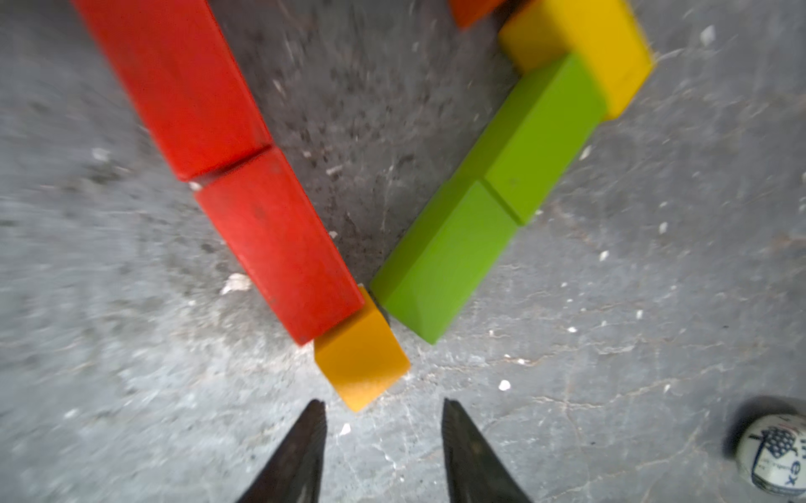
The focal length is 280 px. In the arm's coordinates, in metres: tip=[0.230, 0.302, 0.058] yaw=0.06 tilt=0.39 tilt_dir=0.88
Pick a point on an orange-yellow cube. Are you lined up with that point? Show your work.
Orange-yellow cube: at (362, 353)
Going straight down, the gripper lands at: (381, 380)
Offset right in the image ≈ -0.007 m
Offset up in the image ≈ 0.012 m
Image right, in the arm's axes = (cos(yaw), sin(yaw)) = (cos(0.06), sin(0.06)) = (0.998, 0.060)
Image up, in the arm's axes = (-sin(yaw), cos(yaw)) = (-0.060, 0.998)
Move = offset right × image right + offset up × image up = -0.007 × (0.998, 0.060) + 0.012 × (-0.060, 0.998) = (-0.008, 0.012) m
Goal = tip + move = (0.230, 0.302) + (-0.008, 0.012) = (0.222, 0.314) m
Length of the move = √((-0.008)² + 0.012²) = 0.014 m
Lined up (within 0.02 m)? 0.014 < 0.02, so yes
